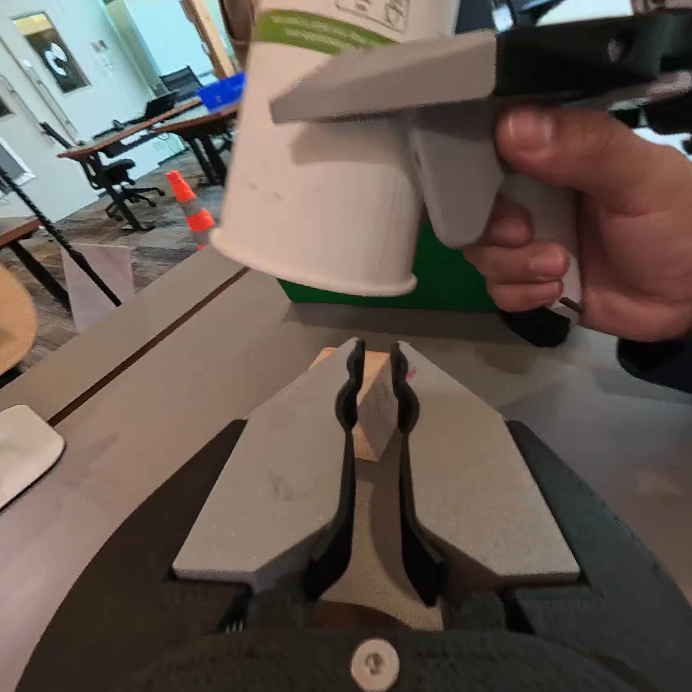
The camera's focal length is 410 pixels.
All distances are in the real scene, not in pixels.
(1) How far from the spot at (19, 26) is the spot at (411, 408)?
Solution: 769.4 centimetres.
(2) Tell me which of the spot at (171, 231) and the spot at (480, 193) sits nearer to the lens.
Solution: The spot at (480, 193).
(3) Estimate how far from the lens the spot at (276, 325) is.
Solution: 43.5 centimetres.
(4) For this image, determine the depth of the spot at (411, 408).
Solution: 10.0 centimetres.
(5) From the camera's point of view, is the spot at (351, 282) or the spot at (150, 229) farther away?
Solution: The spot at (150, 229).
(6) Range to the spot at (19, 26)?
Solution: 560.5 centimetres.
